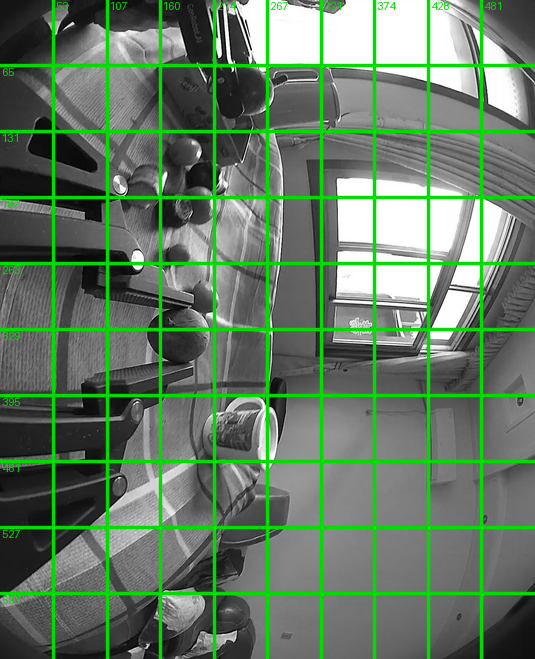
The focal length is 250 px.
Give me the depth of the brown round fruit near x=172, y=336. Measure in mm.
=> 105 millimetres
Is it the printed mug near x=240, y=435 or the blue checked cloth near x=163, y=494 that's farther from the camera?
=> The printed mug
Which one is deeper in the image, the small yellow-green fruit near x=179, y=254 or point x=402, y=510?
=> Point x=402, y=510
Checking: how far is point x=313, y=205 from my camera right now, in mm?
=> 1309 millimetres
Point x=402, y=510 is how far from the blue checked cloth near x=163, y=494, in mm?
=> 2523 millimetres
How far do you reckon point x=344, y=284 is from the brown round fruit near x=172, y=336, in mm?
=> 1957 millimetres
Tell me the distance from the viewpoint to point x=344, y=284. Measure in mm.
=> 1866 millimetres
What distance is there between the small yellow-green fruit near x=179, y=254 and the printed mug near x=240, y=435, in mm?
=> 250 millimetres
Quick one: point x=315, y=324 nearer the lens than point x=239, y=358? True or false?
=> False
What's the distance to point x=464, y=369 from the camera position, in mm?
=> 1897 millimetres
